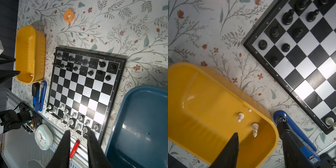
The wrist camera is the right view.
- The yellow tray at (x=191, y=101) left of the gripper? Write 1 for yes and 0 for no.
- 1
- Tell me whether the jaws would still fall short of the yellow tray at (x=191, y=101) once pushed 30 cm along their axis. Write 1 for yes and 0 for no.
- 0
